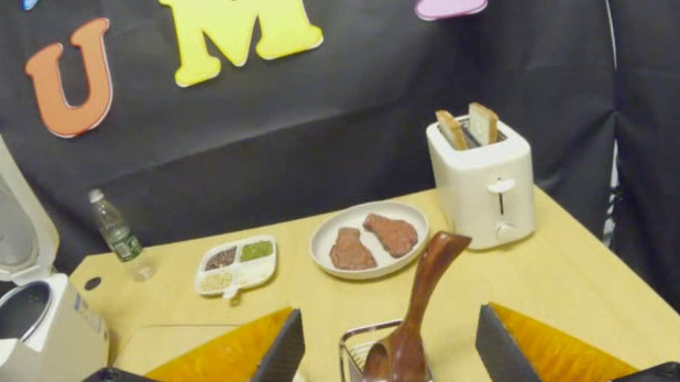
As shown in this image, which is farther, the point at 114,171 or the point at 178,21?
the point at 114,171

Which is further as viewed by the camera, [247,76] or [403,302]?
[247,76]

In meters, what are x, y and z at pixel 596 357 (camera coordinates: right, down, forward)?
(0.080, 0.064, 0.080)

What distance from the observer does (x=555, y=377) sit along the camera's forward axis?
7.6 centimetres

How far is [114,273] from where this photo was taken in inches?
28.23

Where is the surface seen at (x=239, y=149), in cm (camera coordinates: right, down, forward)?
(-23.6, -10.7, 79.5)

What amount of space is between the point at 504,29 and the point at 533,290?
664 mm

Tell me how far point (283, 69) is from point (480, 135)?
46.0 cm

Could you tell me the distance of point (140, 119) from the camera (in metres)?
0.751

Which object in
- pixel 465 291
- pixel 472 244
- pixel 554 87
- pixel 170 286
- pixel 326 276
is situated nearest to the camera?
pixel 465 291

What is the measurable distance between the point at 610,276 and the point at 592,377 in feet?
1.269

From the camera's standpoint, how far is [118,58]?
687 mm

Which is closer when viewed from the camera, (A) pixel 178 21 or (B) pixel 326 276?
(B) pixel 326 276

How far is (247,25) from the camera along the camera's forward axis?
698 mm

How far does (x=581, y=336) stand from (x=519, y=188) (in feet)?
0.781

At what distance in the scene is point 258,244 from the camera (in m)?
0.669

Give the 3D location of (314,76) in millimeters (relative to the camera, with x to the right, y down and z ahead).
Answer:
(-62, -283, 741)

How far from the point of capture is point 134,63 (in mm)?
700

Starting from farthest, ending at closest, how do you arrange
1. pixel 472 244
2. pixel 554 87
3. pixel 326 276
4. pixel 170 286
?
pixel 554 87 > pixel 170 286 > pixel 326 276 > pixel 472 244

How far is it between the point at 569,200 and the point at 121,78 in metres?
1.256

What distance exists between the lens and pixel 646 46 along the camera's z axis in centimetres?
53.0

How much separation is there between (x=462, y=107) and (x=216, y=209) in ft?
2.162

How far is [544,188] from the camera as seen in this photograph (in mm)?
840
